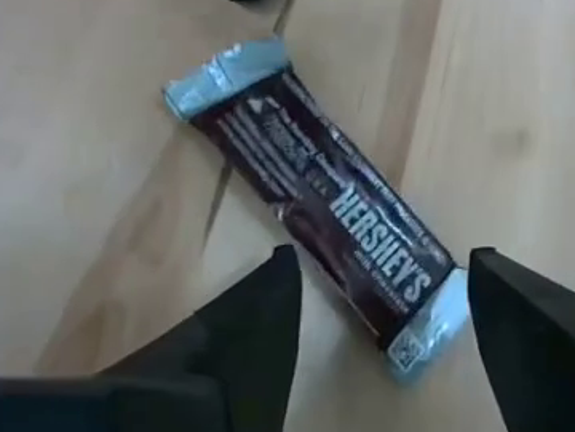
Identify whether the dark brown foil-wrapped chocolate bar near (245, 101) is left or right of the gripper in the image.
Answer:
The answer is left.
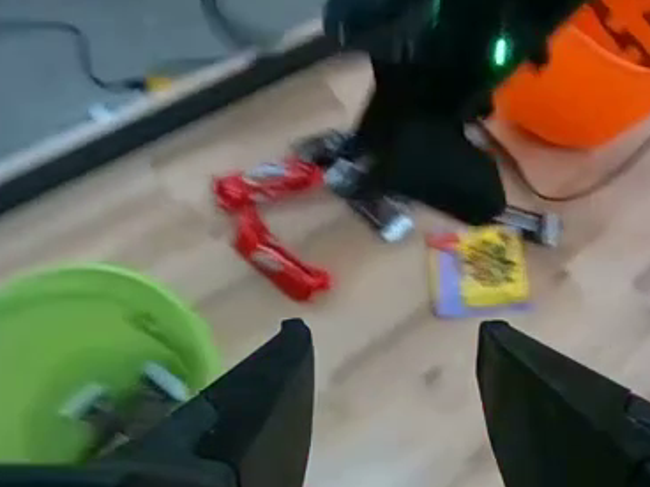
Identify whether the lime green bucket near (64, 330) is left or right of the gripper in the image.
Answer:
The answer is left.
